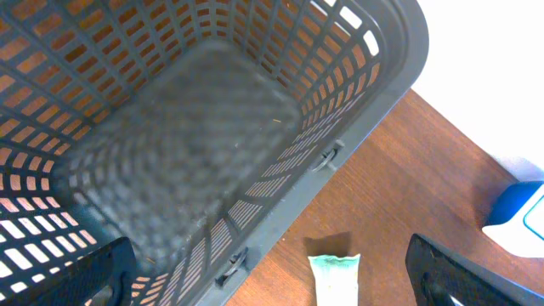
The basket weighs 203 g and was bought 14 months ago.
Q1. Forward distance along the gripper's axis, fingertips to the grey basket at (212, 127)?
A1. 35.6 cm.

Q2. Lateral shift needed to align the end effector with the spot at (334, 276)?
A2. Right by 10.1 cm.

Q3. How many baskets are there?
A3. Just one

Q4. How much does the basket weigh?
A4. The basket weighs 203 g.

Q5. How far is the grey basket at (212, 127) laterally from where the fingertips are?
A5. Left by 10.0 cm.

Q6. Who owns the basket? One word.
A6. Unknown

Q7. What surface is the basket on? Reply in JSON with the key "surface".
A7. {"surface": "brown wood-look surface"}

